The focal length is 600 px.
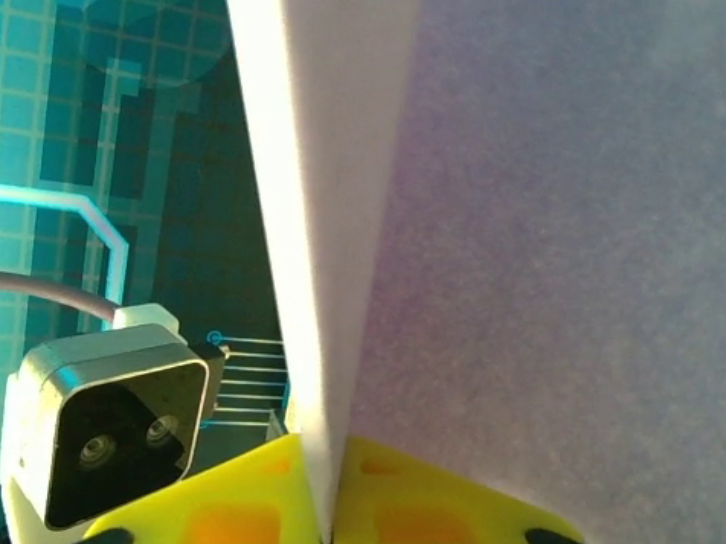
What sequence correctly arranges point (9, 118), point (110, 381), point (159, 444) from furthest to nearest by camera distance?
point (9, 118) > point (159, 444) > point (110, 381)

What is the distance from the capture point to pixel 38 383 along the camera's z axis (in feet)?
0.47

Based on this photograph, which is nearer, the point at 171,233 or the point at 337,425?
the point at 337,425

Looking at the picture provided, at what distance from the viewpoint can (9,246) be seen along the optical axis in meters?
0.59

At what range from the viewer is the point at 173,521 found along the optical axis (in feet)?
0.21

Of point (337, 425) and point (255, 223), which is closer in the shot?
point (337, 425)

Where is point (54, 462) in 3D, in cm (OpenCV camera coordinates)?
(-7.6, 4.7, 14.2)

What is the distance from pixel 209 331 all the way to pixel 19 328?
0.664 feet

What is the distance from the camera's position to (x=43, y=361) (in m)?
0.14

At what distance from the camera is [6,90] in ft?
1.82

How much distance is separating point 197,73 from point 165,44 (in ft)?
0.14

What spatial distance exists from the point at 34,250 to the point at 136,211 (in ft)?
0.37

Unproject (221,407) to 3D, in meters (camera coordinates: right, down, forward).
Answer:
(-0.172, 0.164, 0.721)

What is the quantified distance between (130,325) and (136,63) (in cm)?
51.0

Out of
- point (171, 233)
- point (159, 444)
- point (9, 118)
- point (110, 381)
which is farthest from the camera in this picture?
point (171, 233)

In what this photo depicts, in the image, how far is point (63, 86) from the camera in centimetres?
57.0

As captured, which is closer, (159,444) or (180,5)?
(159,444)

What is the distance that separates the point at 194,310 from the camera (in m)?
0.68

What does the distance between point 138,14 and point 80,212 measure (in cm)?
21.3

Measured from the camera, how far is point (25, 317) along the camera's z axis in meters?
0.61

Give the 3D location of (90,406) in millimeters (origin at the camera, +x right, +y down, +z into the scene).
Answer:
(-66, 33, 142)

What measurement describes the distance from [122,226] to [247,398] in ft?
0.84

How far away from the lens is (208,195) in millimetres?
646
